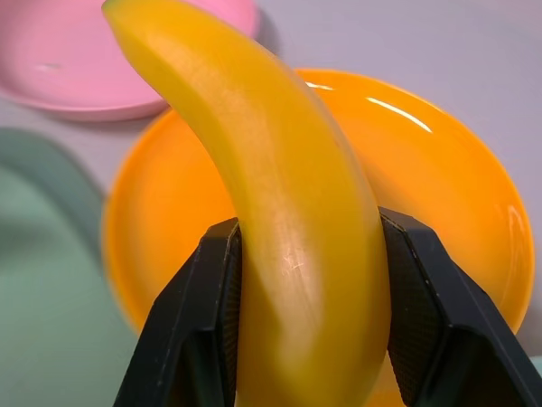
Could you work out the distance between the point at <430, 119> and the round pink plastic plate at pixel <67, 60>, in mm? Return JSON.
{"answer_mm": 253}
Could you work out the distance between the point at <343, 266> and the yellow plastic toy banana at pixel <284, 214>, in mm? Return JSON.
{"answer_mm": 17}
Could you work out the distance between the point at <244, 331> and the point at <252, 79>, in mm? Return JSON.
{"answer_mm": 65}
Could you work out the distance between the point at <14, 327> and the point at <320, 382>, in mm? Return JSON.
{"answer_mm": 146}
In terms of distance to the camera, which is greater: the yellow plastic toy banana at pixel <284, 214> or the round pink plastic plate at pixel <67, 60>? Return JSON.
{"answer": "round pink plastic plate"}
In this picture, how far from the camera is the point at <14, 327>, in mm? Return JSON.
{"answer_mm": 151}
